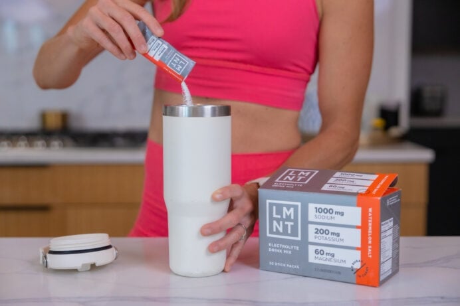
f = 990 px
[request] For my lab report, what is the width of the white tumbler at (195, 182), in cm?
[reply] around 8 cm
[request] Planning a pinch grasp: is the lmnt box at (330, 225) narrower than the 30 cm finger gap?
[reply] yes
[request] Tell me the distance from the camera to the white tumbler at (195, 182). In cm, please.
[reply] around 124 cm
